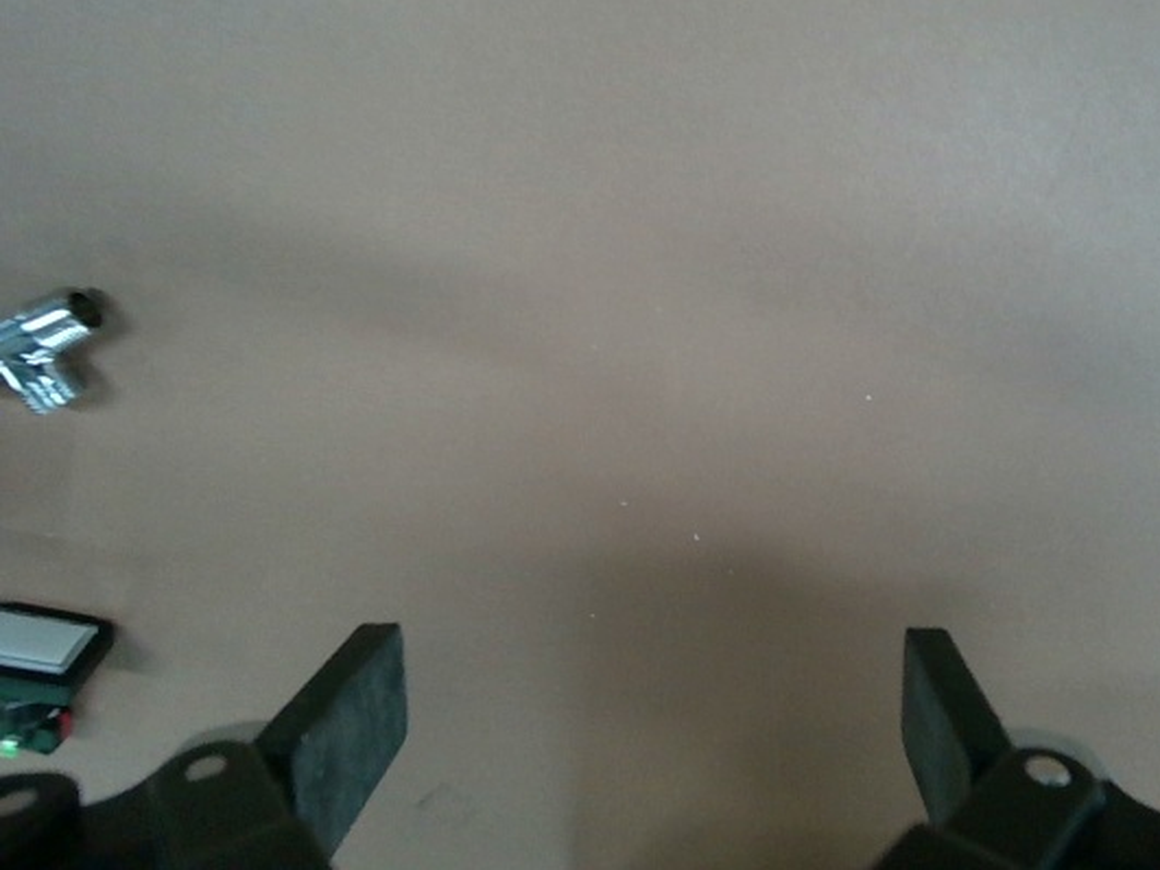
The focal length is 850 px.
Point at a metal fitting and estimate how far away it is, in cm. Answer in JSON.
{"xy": [51, 324], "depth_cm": 29.8}
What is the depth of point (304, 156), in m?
0.305
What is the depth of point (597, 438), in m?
0.351
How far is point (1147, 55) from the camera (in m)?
0.324
